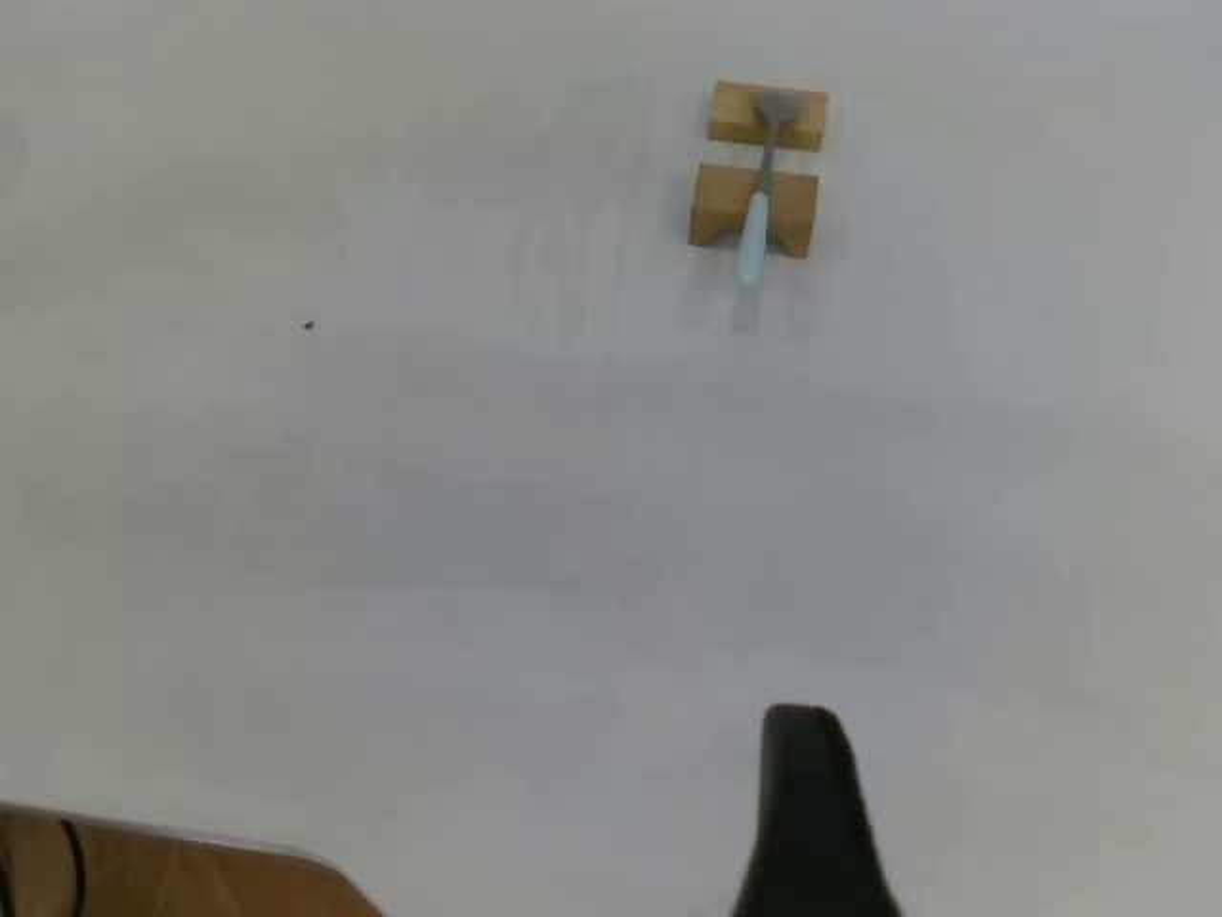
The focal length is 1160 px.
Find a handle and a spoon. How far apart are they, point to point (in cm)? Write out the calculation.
Handle: at (749, 268), depth ≈ 55.4 cm
Spoon: at (774, 106), depth ≈ 61.0 cm
Gap across the image ≈ 9.6 cm
Depth gap = 61.0 - 55.4 = 5.6 cm
Total distance = √(gap across the image² + depth gap²) = √(9.6² + 5.6²) = 11.1 cm
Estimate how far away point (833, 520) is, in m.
0.518
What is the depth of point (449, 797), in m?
0.457
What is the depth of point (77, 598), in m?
0.497
